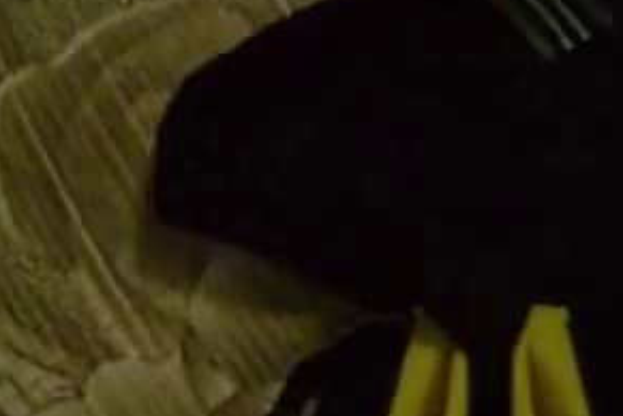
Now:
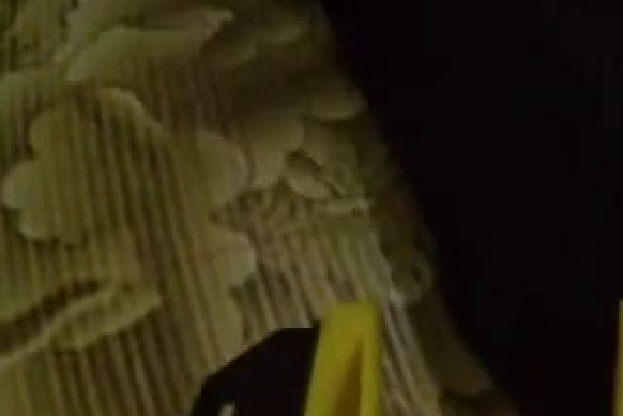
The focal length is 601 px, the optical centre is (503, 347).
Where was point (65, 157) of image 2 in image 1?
out of view
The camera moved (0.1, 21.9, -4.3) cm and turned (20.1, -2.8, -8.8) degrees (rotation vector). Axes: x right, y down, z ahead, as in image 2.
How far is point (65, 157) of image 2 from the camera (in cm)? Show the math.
Same point in image 1: out of view, so can't triangulate
Depth by eye ≈ 17.0 cm
